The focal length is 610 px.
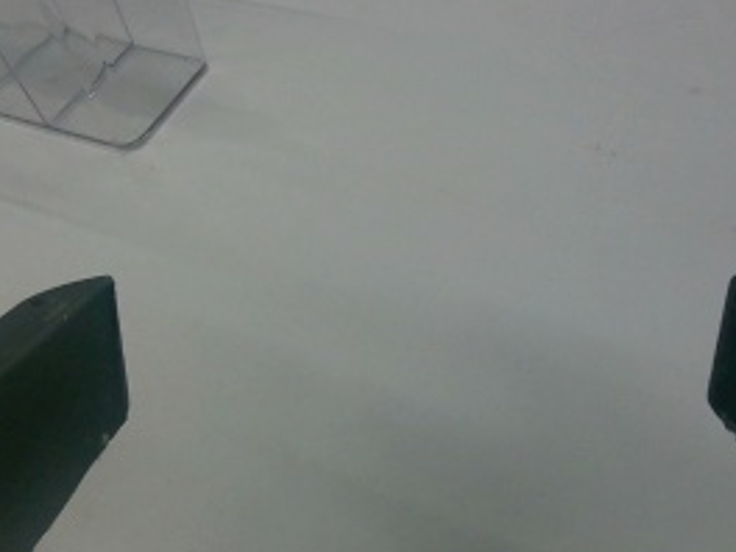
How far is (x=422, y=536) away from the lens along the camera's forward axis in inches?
5.86

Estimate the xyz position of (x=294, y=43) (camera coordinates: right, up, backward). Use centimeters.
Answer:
(-3.3, 10.3, -26.5)

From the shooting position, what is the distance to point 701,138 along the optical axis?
21.6 centimetres

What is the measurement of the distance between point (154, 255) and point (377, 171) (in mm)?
83

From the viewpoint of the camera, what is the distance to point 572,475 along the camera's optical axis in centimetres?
15.5

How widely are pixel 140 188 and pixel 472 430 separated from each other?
0.15 meters

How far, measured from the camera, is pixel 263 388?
173 mm

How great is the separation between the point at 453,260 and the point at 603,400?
6.0 centimetres

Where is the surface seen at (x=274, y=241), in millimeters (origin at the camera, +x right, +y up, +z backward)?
(-31, 12, -203)

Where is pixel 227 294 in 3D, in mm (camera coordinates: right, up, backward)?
(-45, -6, -193)

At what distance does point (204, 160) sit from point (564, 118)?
0.14 meters

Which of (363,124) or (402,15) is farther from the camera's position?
(402,15)

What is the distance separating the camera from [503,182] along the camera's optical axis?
0.21 meters

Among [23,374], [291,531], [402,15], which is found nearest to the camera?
[23,374]

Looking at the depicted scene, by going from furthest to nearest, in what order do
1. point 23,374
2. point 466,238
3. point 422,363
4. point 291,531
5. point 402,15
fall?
1. point 402,15
2. point 466,238
3. point 422,363
4. point 291,531
5. point 23,374

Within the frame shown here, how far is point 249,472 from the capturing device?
0.525ft

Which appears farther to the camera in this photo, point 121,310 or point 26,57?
point 26,57

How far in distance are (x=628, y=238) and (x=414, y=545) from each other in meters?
0.12

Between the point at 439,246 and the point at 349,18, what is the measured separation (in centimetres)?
13.5

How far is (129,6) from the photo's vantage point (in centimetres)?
22.9

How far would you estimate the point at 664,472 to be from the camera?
15.3cm

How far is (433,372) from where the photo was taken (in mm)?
173

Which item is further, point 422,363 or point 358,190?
point 358,190
